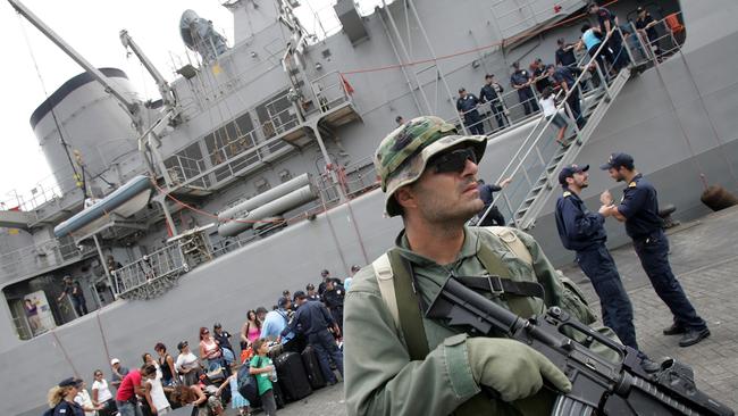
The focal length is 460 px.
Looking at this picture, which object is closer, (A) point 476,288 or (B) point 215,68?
(A) point 476,288

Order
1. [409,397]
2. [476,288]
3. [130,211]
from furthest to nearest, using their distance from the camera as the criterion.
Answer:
[130,211], [476,288], [409,397]

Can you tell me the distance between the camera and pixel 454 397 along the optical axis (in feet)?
3.77

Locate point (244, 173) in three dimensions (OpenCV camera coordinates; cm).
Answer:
(-354, -99, 1319)

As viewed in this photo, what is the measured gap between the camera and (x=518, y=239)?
5.32ft

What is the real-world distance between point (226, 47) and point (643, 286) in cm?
1502

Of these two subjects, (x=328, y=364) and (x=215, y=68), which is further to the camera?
(x=215, y=68)

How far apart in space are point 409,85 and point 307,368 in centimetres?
760

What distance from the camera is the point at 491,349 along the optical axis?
1.16 metres

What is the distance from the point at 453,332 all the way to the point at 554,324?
0.96 feet

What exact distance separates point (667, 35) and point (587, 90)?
1.75m

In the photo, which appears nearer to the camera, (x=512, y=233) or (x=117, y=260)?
(x=512, y=233)

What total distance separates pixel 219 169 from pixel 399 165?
1349 centimetres

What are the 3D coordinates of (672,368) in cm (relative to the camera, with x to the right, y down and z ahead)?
(89, 47, 135)

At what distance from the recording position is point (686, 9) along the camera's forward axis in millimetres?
8883

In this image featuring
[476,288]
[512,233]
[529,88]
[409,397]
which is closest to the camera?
[409,397]

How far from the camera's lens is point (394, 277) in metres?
1.41

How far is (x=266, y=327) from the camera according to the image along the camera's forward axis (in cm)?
754

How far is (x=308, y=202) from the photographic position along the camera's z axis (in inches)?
470

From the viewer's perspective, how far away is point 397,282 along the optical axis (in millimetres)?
1398

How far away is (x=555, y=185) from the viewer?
27.7ft

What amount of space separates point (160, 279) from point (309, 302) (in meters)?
6.50

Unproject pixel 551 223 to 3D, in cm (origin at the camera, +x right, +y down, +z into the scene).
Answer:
(370, 31, 938)
